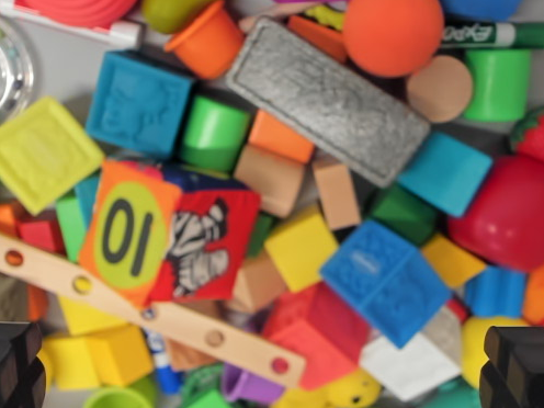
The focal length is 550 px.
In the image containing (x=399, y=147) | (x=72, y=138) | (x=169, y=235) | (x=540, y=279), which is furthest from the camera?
(x=540, y=279)

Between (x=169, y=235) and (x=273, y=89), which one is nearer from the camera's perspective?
(x=169, y=235)

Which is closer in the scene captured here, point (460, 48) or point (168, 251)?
point (168, 251)

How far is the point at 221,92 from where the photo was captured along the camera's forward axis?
1.320 ft

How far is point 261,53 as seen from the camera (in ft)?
1.145

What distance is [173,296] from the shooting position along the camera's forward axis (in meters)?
0.327

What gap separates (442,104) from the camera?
360mm

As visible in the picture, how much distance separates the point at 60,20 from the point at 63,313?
0.756 feet

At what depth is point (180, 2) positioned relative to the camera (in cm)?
34.8

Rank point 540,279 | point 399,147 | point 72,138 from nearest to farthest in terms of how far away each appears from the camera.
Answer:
point 399,147 < point 72,138 < point 540,279

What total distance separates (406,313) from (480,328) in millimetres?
86

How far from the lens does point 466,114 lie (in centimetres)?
37.2

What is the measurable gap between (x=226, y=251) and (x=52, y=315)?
0.193 m

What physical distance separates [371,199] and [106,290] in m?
0.201

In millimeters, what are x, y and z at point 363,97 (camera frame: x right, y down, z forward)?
(57, -66, 341)

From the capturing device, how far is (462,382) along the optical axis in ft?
1.454

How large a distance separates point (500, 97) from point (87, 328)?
1.123ft

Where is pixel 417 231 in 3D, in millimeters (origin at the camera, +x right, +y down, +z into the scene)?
(103, 20, 391)

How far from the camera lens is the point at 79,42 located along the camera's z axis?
0.395m

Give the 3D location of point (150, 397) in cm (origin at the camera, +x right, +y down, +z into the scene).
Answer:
(-9.6, 15.3, 44.8)

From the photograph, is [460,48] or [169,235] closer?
[169,235]

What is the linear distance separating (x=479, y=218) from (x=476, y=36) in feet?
0.408

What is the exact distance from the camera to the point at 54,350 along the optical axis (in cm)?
44.1
